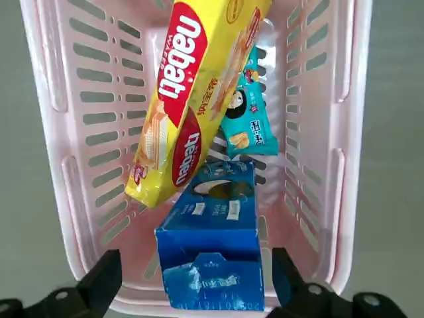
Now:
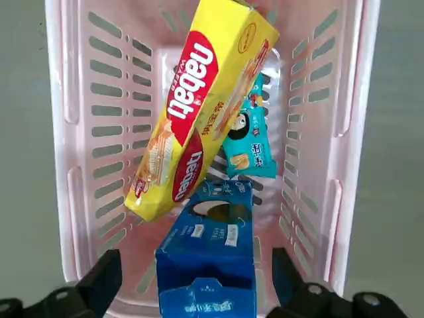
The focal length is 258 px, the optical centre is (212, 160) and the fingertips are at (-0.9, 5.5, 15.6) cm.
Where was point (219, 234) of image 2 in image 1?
[220, 210]
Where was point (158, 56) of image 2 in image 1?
[148, 38]
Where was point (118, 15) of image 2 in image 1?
out of view
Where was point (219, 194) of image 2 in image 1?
[220, 174]
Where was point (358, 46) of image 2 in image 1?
[355, 0]
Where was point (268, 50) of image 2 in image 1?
[260, 20]
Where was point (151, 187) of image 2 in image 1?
[150, 172]
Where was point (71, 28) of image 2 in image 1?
[49, 9]
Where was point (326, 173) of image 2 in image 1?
[328, 144]
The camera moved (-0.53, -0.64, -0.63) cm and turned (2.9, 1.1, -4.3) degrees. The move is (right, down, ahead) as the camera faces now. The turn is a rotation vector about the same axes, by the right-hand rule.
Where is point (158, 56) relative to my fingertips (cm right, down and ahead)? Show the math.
Match in image 1: (148, 38)
Lens distortion: small
With the camera's turn undone = (148, 38) rotated by (-2.9, -1.1, 4.3) degrees = (153, 49)
Parallax in y = 49 - 56 = -7 px, too small to triangulate
Depth by eye ≈ 30.1 cm
Right of the camera = (x - centre x) * depth / focal length = (158 - 212) * 30.1 / 258 = -6.3 cm
Down from the camera = (y - centre y) * depth / focal length = (56 - 160) * 30.1 / 258 = -12.1 cm
Offset = (right, down, depth) - fingertips = (-6.3, -12.1, 30.1) - (-0.9, 5.5, 15.6) = (-5.4, -17.6, 14.5) cm
Would closing now pinch that exact spot? no
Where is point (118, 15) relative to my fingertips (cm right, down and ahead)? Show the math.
Match in image 1: out of view, so can't triangulate
Depth by eye ≈ 21.1 cm
Right of the camera ≈ -7.8 cm
Down from the camera ≈ -12.0 cm
Offset = (right, down, depth) - fingertips = (-7.8, -12.0, 21.1) - (-0.9, 5.5, 15.6) = (-6.9, -17.5, 5.5) cm
Would closing now pinch that exact spot? no
